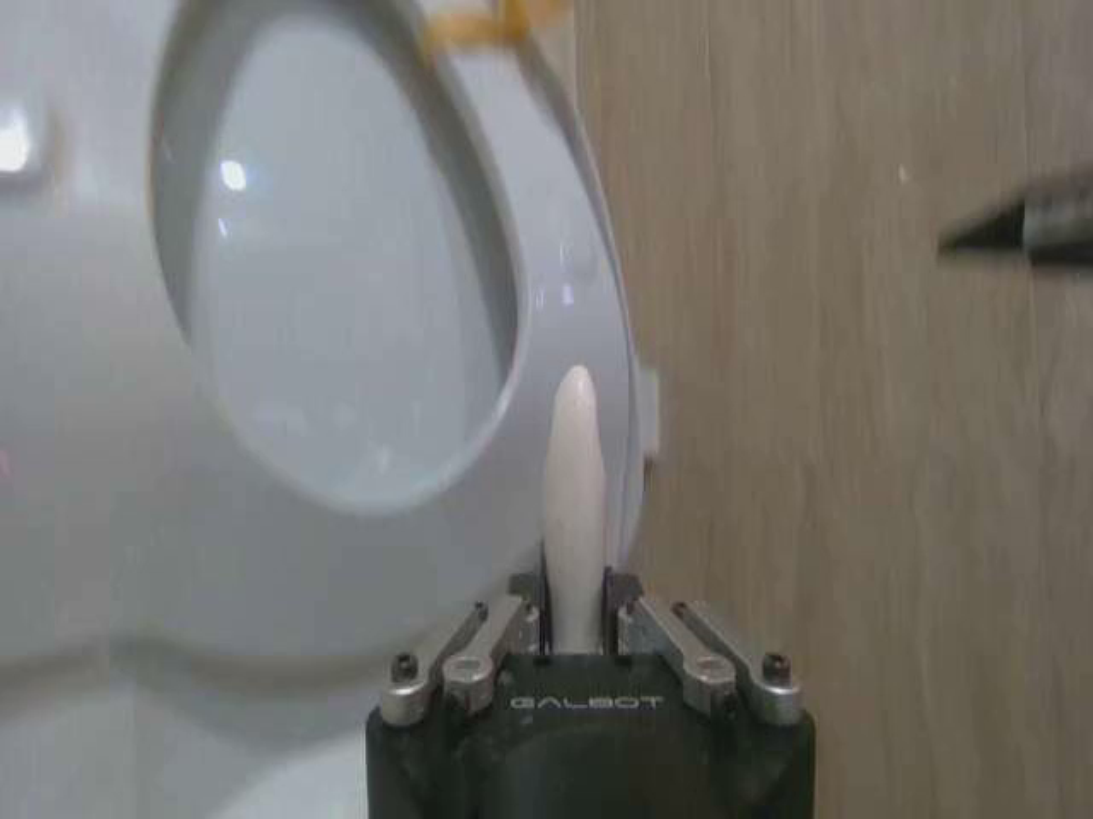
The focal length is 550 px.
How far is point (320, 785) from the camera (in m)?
0.29
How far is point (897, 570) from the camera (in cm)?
53.3
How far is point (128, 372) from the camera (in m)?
0.22
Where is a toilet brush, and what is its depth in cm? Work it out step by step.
Location: (574, 497)
Edge pixels: (543, 510), (605, 510)
Apparent size = 605 − 543 = 62 px
Actual size ≈ 2.0 cm
Depth = focal length × actual size ÷ apparent size = 550 × 2.0 ÷ 62 = 17.7 cm
